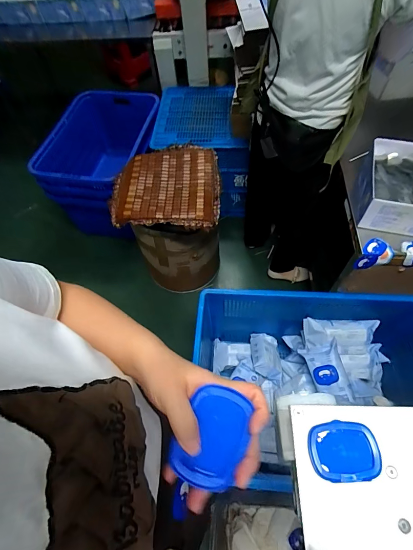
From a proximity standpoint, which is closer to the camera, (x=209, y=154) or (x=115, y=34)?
(x=209, y=154)

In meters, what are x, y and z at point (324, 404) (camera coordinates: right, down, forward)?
(0.158, 0.173, 0.396)

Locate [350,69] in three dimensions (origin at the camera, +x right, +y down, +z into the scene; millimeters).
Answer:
(372, -530, 763)

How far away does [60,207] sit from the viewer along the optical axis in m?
1.881

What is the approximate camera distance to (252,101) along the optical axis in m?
1.029

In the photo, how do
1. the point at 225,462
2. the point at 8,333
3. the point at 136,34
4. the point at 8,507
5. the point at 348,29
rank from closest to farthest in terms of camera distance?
1. the point at 8,507
2. the point at 8,333
3. the point at 225,462
4. the point at 348,29
5. the point at 136,34

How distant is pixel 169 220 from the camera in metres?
1.075

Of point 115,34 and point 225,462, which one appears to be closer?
point 225,462

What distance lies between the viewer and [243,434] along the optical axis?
25.9cm

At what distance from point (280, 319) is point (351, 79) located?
2.629ft

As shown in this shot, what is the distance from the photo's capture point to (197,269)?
139.9 centimetres

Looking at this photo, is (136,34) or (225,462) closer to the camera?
(225,462)

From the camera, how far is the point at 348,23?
0.639 m

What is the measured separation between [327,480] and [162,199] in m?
0.989

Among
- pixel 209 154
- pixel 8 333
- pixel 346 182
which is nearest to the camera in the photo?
pixel 8 333

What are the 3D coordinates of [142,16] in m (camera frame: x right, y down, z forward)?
(-0.308, -1.247, 1.428)

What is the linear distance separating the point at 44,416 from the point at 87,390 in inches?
1.40

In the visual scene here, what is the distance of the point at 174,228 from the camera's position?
1.076m

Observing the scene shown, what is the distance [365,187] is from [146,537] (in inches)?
35.48

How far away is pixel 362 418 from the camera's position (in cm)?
38.2

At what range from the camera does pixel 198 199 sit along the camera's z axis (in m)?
1.125

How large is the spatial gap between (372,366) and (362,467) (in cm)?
84.6

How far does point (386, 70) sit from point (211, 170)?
2.988ft
